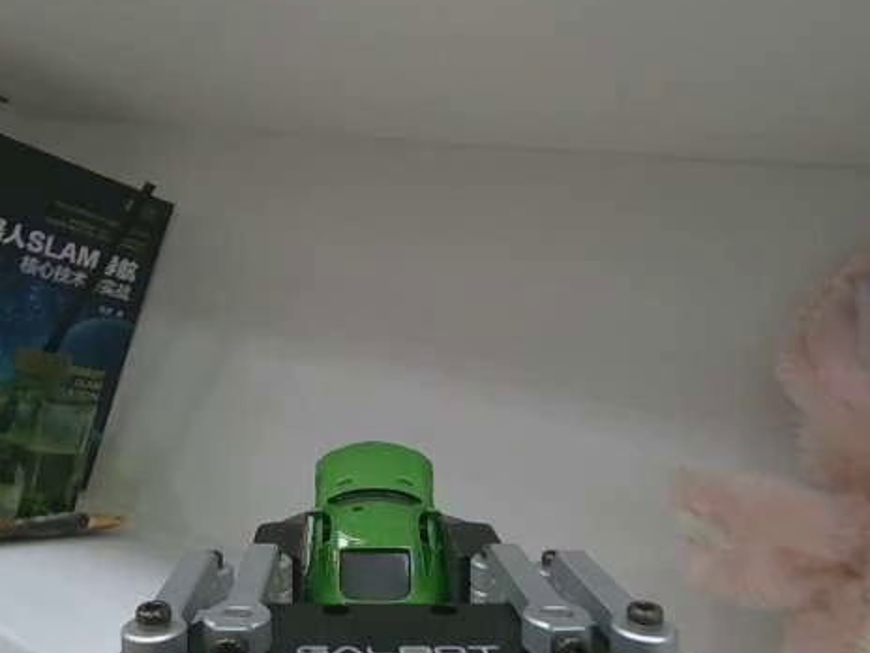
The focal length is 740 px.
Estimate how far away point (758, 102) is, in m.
0.353
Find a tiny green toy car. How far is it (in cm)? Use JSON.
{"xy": [375, 545], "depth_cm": 19.7}
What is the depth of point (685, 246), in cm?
43.6
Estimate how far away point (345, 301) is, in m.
0.539
